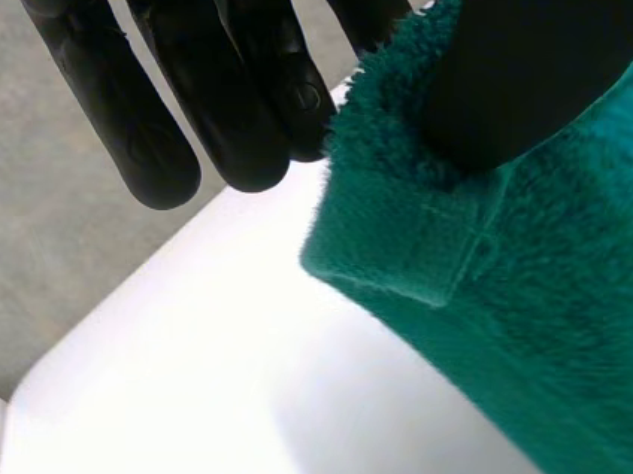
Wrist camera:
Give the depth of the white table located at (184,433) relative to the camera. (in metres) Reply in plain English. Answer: The z-distance from the camera to the white table located at (184,433) is 0.393 m.
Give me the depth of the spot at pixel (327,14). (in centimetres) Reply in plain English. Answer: The spot at pixel (327,14) appears at a camera distance of 65.6 cm.
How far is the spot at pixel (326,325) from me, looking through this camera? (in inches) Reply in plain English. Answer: Measured from the camera, the spot at pixel (326,325) is 15.0 in away.
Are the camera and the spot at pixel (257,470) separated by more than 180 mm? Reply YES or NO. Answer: YES
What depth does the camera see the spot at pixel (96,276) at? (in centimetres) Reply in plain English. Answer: The distance from the camera to the spot at pixel (96,276) is 65.2 cm.
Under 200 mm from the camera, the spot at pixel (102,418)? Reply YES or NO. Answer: NO
